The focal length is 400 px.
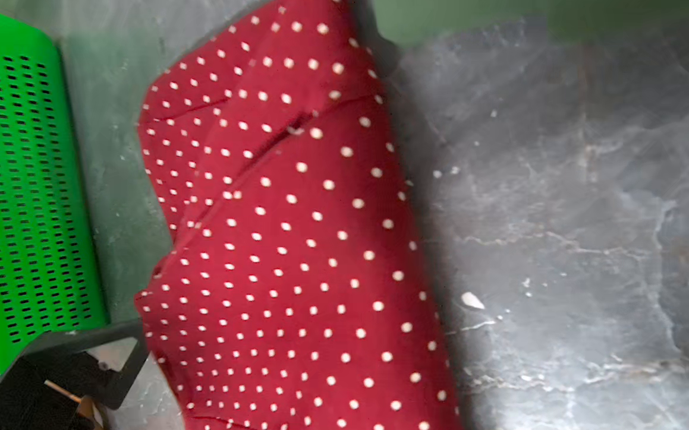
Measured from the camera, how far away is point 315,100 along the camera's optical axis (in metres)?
0.161

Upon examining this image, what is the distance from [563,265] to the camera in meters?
0.119

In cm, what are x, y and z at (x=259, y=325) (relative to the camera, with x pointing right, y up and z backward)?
(-4.2, -5.2, -20.1)

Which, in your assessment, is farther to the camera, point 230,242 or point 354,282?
point 230,242

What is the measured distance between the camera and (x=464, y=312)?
0.477 ft

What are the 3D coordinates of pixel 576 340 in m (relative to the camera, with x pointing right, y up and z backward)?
(0.075, -0.037, -0.116)

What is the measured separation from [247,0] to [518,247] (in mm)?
180

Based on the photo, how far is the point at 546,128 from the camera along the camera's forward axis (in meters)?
0.121

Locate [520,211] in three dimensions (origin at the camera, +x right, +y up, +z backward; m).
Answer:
(0.059, 0.001, -0.128)

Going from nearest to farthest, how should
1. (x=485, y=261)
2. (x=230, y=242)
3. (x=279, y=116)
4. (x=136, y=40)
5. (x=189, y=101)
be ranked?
(x=485, y=261), (x=279, y=116), (x=230, y=242), (x=189, y=101), (x=136, y=40)

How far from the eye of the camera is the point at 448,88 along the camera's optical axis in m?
0.145

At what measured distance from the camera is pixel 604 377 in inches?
4.37

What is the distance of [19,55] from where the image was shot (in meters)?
0.417

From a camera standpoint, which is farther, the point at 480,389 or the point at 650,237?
the point at 480,389

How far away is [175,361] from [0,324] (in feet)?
0.761

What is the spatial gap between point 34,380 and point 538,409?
11.97 inches

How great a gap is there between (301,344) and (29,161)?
36.2 centimetres

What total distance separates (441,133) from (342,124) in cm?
3.7

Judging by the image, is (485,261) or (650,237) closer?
(650,237)

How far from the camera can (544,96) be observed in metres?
0.121

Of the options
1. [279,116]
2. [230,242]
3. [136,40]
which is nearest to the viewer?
[279,116]

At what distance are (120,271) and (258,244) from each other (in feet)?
0.960

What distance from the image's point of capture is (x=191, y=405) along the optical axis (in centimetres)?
25.3
